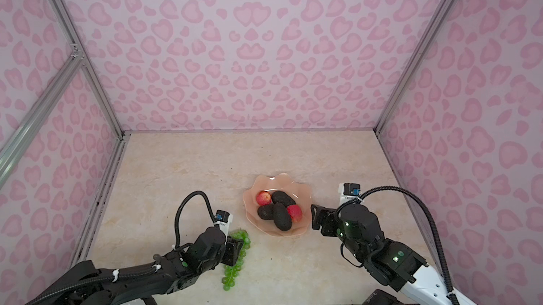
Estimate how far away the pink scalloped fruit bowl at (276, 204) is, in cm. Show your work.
Edge pixels: (271, 235), (281, 173)
True size ≈ 23.2 cm
Size in pixels = √((281 − 271)² + (235 − 173)²) = 63 px
Focal length ≈ 270 px
Distance from the camera = focal length × true size / size in pixels = 270 × 23.2 / 63 = 99.4 cm
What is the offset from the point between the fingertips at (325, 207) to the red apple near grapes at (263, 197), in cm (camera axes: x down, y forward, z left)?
-0.1, 16.2, 16.3
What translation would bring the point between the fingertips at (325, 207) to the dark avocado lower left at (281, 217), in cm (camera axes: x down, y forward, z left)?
5.1, 9.4, 11.2
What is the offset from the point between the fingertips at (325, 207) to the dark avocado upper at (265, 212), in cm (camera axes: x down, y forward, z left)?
4.3, 13.2, 15.9
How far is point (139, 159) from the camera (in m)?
1.14
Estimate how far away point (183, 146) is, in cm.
119.4
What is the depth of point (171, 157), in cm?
115.1
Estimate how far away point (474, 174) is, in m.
0.79
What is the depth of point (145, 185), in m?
1.05
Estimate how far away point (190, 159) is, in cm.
113.5
